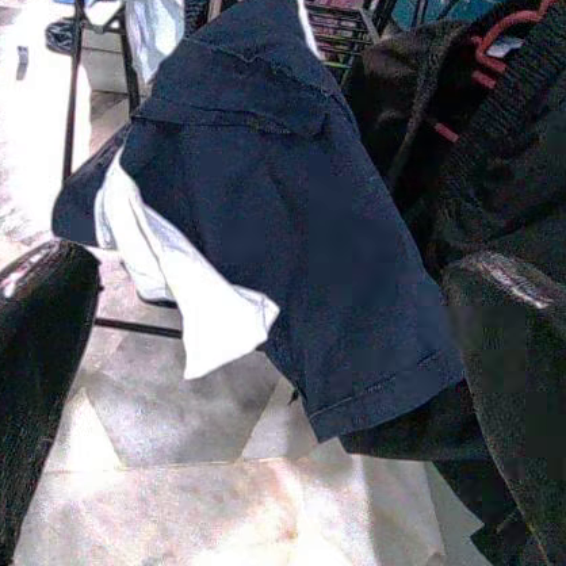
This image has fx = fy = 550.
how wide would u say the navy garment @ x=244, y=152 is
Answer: 12.8 cm
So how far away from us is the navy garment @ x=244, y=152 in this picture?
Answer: 35.5 cm
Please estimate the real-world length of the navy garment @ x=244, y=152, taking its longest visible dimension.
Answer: 27.1 cm
